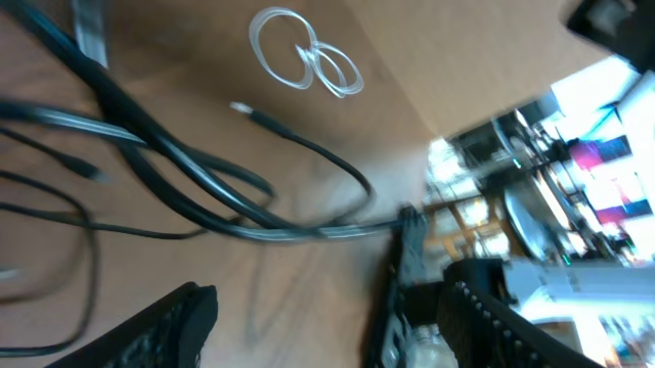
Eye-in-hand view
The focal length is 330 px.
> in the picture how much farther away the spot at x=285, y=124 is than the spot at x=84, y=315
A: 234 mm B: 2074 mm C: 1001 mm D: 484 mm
A: 234 mm
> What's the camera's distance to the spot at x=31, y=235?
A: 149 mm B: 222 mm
B: 222 mm
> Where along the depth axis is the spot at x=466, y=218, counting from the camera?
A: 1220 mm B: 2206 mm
B: 2206 mm
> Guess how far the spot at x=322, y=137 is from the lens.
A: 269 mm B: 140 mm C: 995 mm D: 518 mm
D: 518 mm
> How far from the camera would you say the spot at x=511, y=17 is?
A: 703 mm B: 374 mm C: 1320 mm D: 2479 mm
A: 703 mm
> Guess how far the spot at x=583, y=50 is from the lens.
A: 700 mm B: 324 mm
A: 700 mm
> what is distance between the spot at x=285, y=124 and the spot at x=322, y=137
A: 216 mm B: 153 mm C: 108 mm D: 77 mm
D: 77 mm
